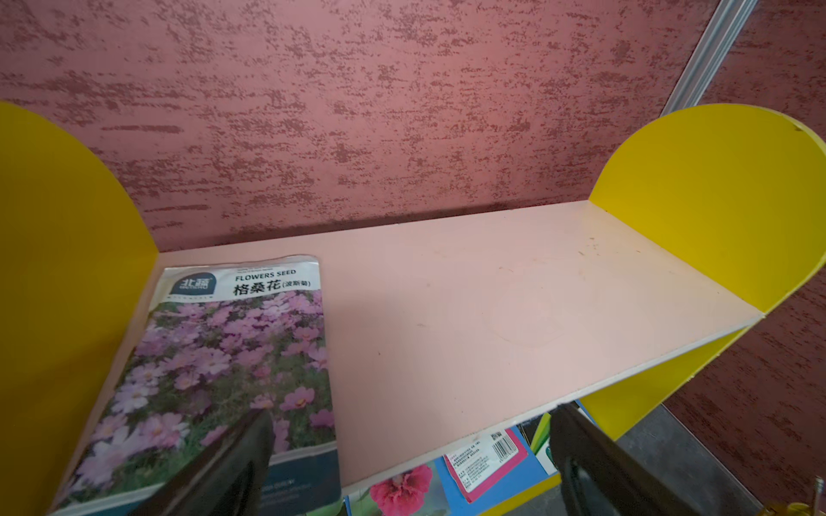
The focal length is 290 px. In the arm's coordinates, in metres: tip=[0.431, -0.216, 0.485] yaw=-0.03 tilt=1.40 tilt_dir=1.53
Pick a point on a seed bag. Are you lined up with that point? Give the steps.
Seed bag: pixel (224, 357)
Where the gripper would land if it went straight down: (397, 493)
Error right in the picture: about -0.104 m
Error up in the picture: about 0.055 m
Picture right, in the arm's axes = (cos(yaw), sin(yaw)) = (cos(-0.03), sin(-0.03)) = (1.000, -0.030)
Picture up, in the arm's axes = (-sin(yaw), cos(yaw)) = (0.030, 1.000)
Move = error right * picture right + error up * picture up = -0.104 * (1.000, -0.030) + 0.055 * (0.030, 1.000) = (-0.102, 0.058) m
Target = tip + move = (0.431, -0.216) + (-0.102, 0.058) = (0.329, -0.158) m
Distance to move = sqrt((-0.102)^2 + 0.058^2) = 0.117 m
Lined up (within 0.02 m)? 0.117 >= 0.02, so no
